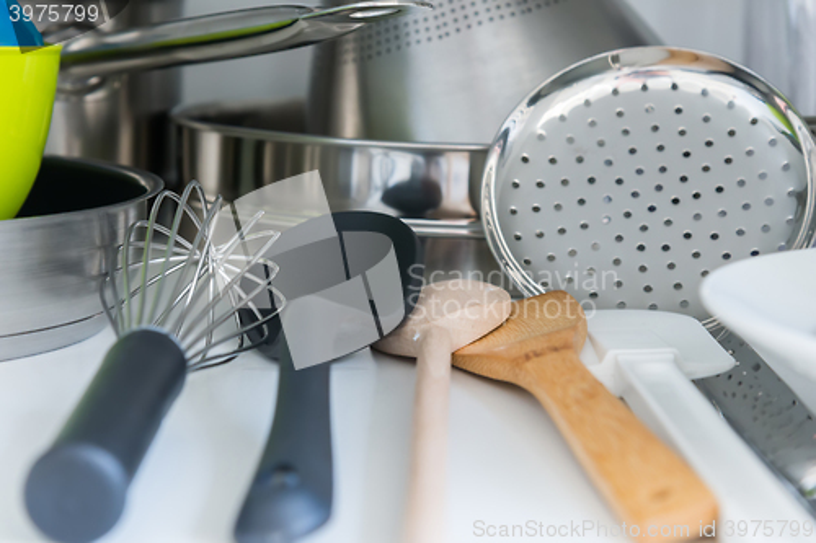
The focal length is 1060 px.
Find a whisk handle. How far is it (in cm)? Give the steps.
Position in the image: (105, 439)
Opposite edges: (49, 535), (165, 335)
Apparent span = sqrt((165 - 49)**2 + (535 - 335)**2) = 231 px
Actual span ~ 8.3 cm
Distance = focal length * actual span / apparent span = 1060 * 8.3 / 231 = 38.1 cm
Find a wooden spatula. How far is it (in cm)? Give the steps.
Position in the image: (591, 418)
Opposite edges: (510, 317), (696, 535)
Apparent span = sqrt((696 - 510)**2 + (535 - 317)**2) = 287 px
Actual span ~ 12.3 cm
Distance = focal length * actual span / apparent span = 1060 * 12.3 / 287 = 45.4 cm
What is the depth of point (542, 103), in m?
0.602
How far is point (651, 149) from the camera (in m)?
0.607
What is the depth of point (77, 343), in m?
0.572
